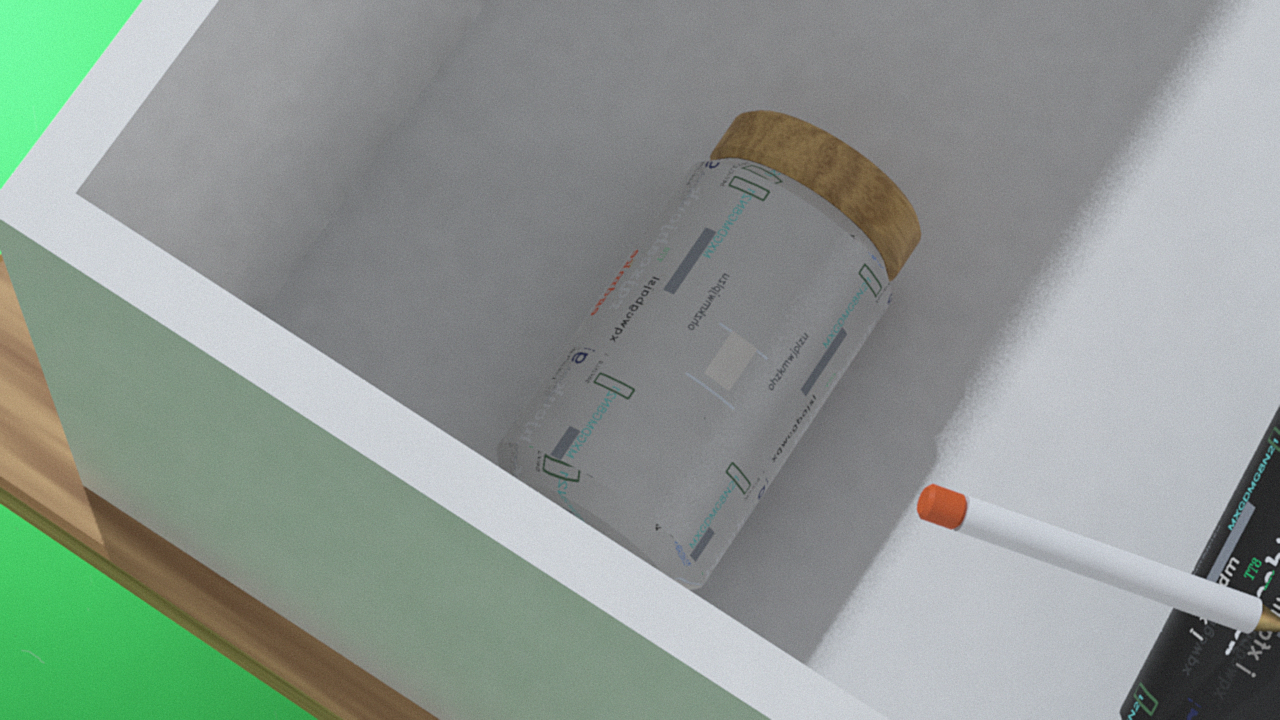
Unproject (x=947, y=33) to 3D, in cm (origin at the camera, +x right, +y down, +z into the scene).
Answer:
(8.2, -8.7, 99.8)

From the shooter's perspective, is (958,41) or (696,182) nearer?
(696,182)

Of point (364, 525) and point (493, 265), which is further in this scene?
point (493, 265)

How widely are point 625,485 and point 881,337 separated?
0.356 ft

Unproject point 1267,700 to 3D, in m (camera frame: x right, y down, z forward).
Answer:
(0.135, 0.073, 0.808)

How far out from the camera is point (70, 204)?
744 mm

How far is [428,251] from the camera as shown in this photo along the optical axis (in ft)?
3.194

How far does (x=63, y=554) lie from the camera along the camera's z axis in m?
1.655

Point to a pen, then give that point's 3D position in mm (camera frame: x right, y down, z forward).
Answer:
[1094, 560], at (96, 42, 790)

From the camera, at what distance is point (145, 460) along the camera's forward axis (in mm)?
874

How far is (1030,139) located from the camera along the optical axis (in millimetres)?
991

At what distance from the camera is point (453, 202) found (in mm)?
978

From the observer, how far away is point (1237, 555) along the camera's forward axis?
32.25 inches

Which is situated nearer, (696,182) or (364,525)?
(364,525)

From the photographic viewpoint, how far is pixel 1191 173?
99.1cm

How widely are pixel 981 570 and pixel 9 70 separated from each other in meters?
0.868

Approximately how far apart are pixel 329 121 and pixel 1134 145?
0.730ft

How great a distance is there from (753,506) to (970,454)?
72mm
